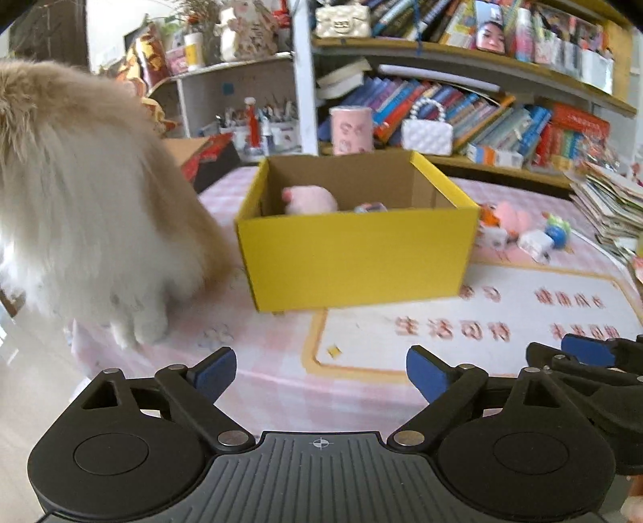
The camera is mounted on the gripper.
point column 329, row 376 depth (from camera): 0.270 meters
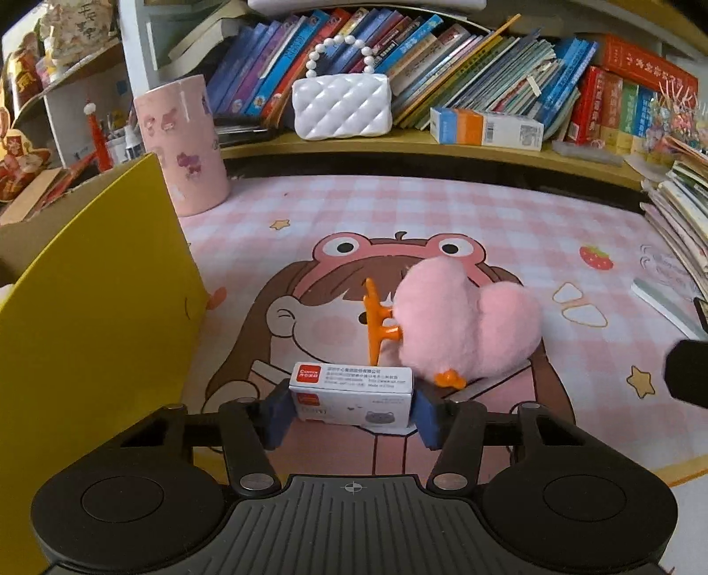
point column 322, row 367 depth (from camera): 0.148 meters
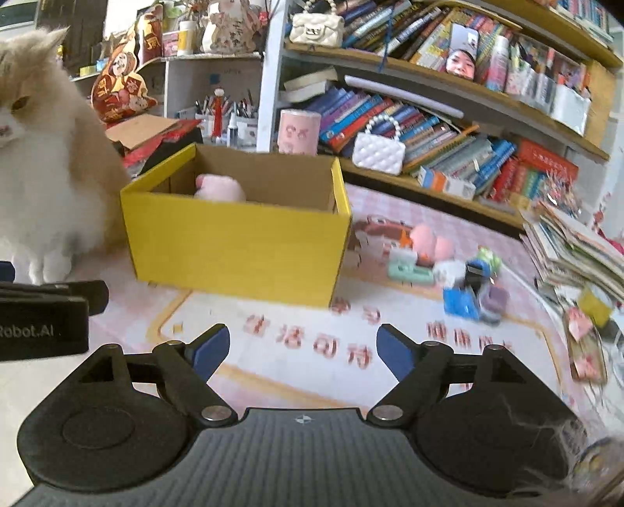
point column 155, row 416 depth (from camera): 0.050 meters
